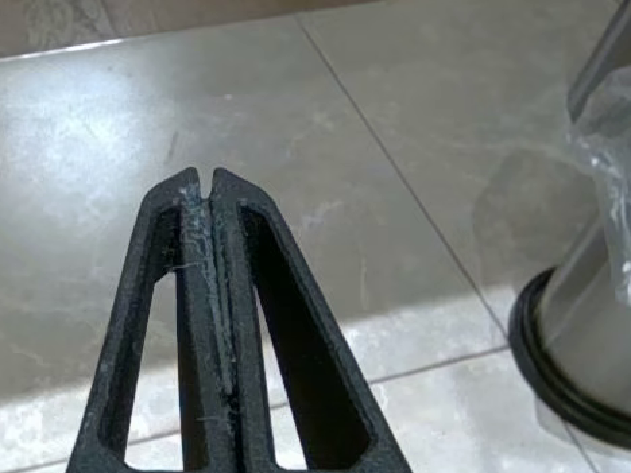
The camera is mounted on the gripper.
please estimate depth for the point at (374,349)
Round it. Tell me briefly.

Depth: 1.0 m.

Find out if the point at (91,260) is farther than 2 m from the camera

nope

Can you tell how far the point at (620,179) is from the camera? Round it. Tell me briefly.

Its depth is about 0.8 m.

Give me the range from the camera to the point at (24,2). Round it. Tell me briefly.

1.3 m or so.

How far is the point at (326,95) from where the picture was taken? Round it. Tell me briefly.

1.3 m or so.

